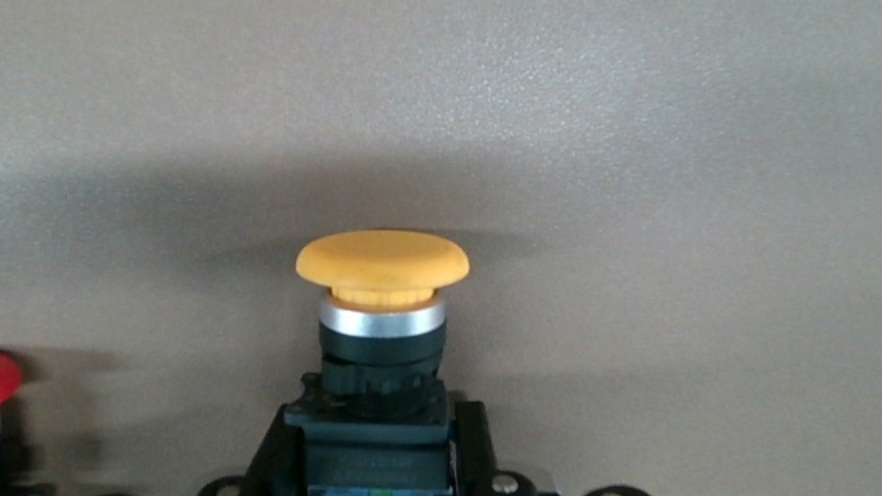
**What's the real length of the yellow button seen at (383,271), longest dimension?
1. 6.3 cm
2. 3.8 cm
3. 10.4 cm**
2.

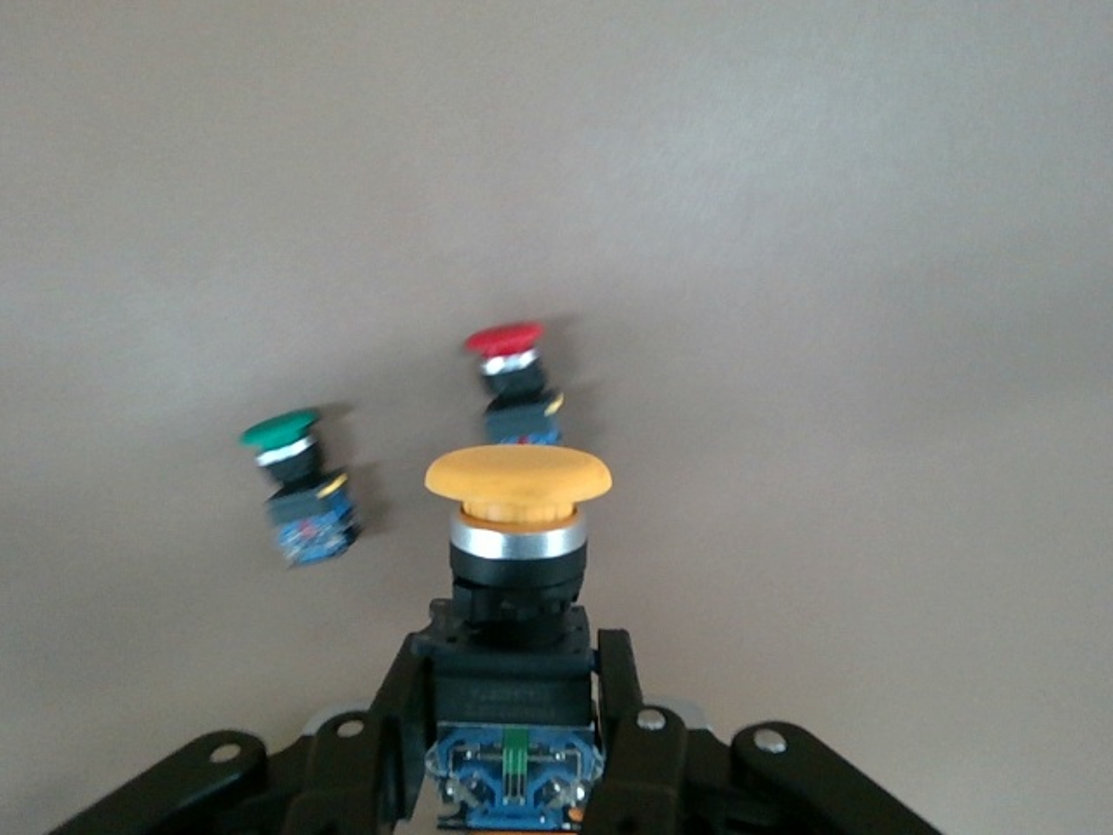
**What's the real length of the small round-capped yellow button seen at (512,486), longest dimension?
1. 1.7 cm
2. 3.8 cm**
2.

